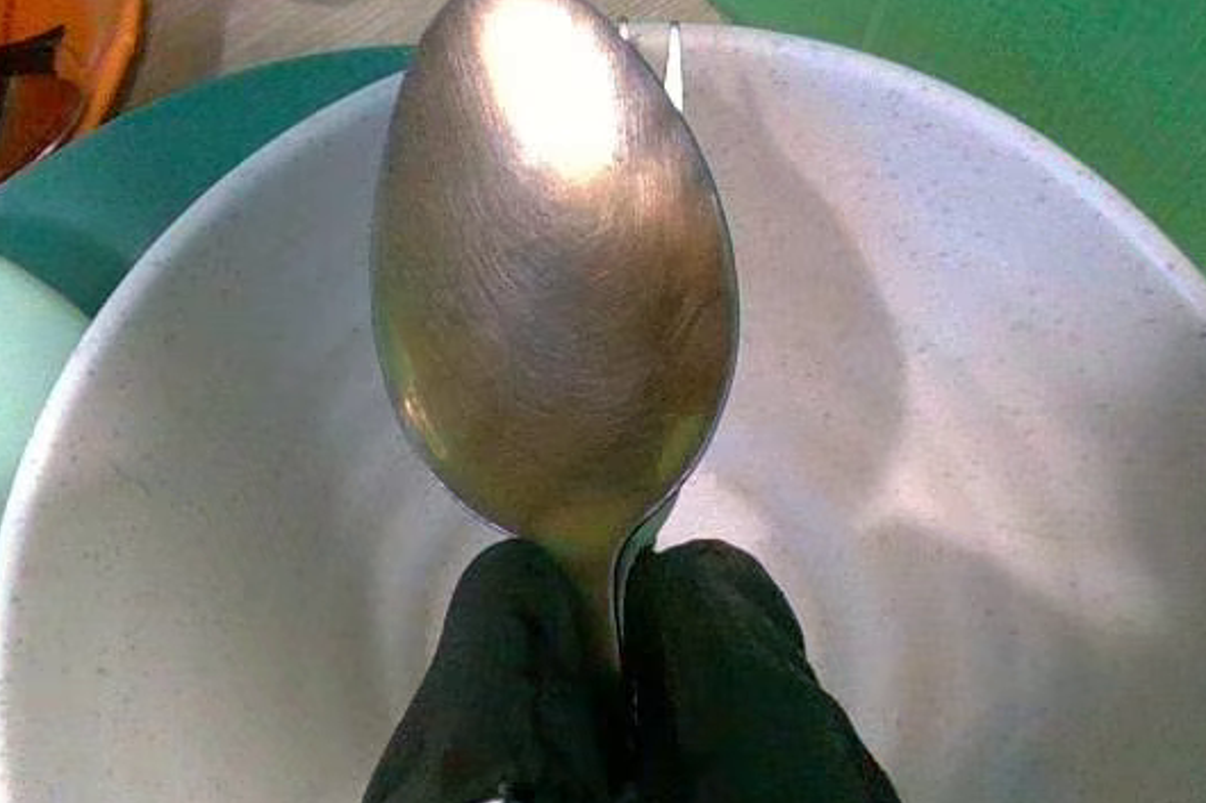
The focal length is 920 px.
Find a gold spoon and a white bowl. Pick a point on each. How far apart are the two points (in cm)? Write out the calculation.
Gold spoon: at (554, 253), depth ≈ 9.1 cm
White bowl: at (990, 549), depth ≈ 13.0 cm
Offset in the image plane ≈ 7.0 cm
Depth offset = 13.0 − 9.1 = 3.9 cm
Total distance = √(offset in the image plane² + depth offset²) = √(7.0² + 3.9²) = 8.0 cm
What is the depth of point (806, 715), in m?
0.068
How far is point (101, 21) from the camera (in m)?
0.216
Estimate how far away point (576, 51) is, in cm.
9.0
